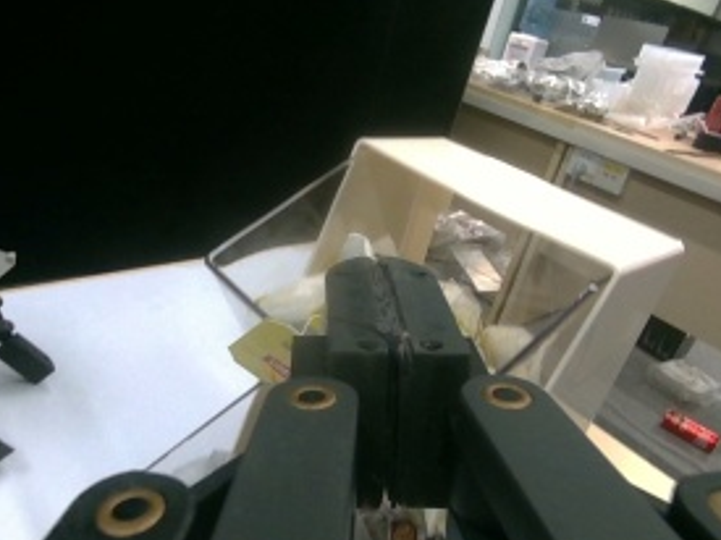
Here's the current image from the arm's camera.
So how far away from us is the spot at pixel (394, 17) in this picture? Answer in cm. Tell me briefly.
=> It's roughly 108.8cm from the lens.
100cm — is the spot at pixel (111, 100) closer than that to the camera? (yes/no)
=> yes
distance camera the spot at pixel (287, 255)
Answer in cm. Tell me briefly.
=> 27.2cm, roughly.
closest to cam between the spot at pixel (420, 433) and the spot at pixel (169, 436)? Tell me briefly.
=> The spot at pixel (420, 433) is the nearer one.
